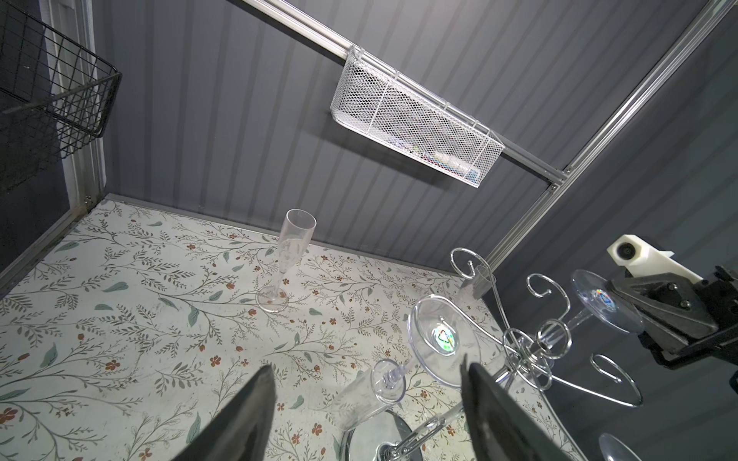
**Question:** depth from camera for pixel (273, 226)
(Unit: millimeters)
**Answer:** It's roughly 747 millimeters from the lens.

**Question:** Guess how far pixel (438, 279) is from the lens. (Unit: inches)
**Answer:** Depth: 36.1 inches.

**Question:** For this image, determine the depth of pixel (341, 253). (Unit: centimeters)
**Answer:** 78.5 centimeters, roughly.

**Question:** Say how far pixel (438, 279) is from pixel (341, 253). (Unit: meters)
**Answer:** I'd say 0.367 meters.

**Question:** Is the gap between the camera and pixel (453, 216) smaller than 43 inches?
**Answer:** Yes

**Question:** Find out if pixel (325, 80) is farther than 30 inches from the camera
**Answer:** No

